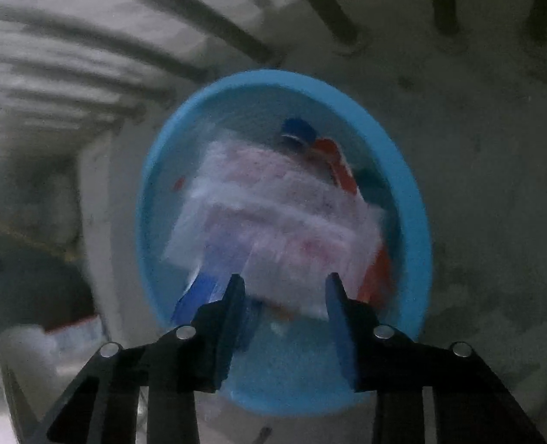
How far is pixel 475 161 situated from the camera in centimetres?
25.6

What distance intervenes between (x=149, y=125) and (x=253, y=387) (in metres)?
0.702

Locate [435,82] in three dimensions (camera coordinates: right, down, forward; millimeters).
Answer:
(219, -192, 272)

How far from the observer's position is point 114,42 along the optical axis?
11.60 inches

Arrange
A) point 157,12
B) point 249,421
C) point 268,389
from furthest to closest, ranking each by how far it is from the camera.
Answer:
point 249,421 > point 157,12 > point 268,389

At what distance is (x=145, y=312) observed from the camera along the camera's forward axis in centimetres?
65.9

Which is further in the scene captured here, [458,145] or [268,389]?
[458,145]

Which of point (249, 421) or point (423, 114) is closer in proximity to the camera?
point (423, 114)

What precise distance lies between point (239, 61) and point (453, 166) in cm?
42.3

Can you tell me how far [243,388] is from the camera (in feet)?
0.525

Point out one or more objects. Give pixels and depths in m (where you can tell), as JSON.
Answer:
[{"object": "basket", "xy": [414, 210], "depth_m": 0.112}, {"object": "white container", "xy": [34, 348]}, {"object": "blurred pale plastic wrapper", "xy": [276, 210]}]

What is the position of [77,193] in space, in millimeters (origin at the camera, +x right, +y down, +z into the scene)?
(-967, -138, 1029)

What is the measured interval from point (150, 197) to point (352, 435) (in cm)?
51.8

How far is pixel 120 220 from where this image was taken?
28.63 inches

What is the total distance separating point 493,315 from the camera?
0.810 ft

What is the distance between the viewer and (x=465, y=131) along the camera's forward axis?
0.259 metres

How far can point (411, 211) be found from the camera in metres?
0.112

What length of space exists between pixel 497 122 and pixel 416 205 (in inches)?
11.04
